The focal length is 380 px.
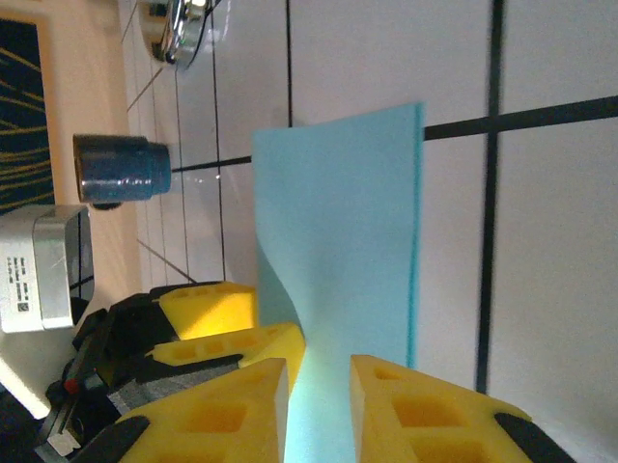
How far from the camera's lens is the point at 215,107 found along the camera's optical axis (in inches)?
10.05

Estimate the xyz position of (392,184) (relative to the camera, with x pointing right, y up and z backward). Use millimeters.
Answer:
(27, 17, -124)

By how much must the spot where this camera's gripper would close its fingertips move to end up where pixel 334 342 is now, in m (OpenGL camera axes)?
(0.009, -0.011, -0.067)

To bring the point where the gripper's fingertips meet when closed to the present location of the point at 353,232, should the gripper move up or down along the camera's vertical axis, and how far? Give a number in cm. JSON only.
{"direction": "up", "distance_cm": 3.5}

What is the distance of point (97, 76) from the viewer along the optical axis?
2.029ft

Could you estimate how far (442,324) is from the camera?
4.40 inches

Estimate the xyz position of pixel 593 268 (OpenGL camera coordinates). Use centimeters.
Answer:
(5.9, -0.7, -7.8)

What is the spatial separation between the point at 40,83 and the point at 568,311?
2.402 ft

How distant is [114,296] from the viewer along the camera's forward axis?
0.660m

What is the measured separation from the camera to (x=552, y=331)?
0.085 meters

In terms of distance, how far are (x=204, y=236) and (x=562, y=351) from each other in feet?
0.853

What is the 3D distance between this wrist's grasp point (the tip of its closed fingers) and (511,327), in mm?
49

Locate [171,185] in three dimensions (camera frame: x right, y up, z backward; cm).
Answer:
(-13.7, 5.0, -38.1)

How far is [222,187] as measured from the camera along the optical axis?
25.8cm

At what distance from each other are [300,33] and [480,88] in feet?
0.310

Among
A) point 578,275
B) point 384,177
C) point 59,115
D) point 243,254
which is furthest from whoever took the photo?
point 59,115

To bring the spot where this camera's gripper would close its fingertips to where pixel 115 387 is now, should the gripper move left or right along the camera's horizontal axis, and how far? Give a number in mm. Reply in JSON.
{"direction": "left", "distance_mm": 73}

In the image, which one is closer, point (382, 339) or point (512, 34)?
point (512, 34)

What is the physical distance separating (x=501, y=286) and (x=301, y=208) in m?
0.097

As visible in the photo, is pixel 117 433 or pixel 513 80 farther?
pixel 513 80

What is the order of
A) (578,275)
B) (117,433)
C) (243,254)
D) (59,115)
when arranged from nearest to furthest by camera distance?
(117,433) < (578,275) < (243,254) < (59,115)

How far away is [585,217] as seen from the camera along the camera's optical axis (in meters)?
0.078

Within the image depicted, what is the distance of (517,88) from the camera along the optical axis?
87 millimetres

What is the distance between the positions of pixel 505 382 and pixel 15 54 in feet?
2.441

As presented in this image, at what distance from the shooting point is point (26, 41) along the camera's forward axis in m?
0.570

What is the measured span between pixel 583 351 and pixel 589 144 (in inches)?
1.71

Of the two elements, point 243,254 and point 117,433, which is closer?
point 117,433
